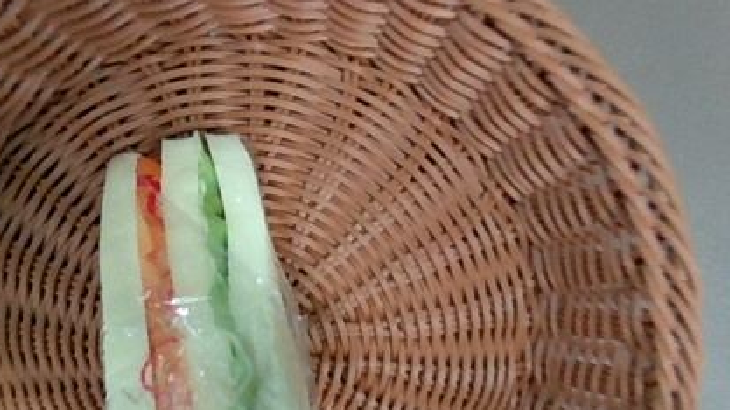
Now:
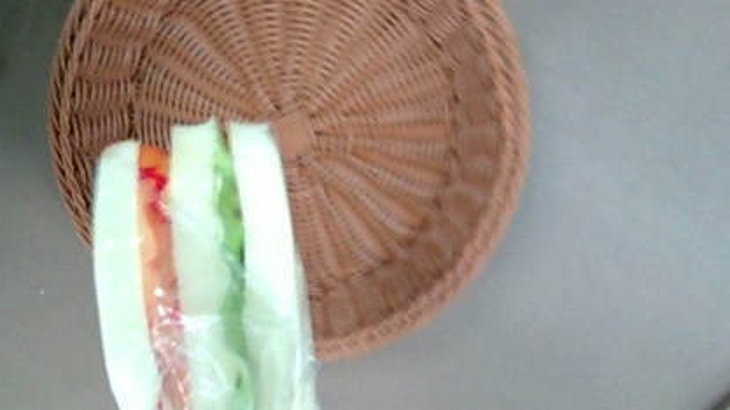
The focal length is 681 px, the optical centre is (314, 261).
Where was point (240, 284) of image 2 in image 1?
moved
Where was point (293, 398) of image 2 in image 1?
moved
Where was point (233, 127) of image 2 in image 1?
moved
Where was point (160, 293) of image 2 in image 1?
moved
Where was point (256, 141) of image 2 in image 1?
moved
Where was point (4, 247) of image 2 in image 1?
out of view
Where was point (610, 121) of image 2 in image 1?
out of view
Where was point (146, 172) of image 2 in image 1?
moved
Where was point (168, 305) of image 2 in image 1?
moved
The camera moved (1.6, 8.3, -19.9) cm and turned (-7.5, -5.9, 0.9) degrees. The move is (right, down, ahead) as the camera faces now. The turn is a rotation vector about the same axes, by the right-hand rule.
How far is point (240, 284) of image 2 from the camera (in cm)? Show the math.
Same point in image 1: it moved, so can't triangulate
Depth by eye ~ 14.3 cm
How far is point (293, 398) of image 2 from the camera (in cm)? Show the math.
Same point in image 1: it moved, so can't triangulate
Depth by eye ~ 13.6 cm
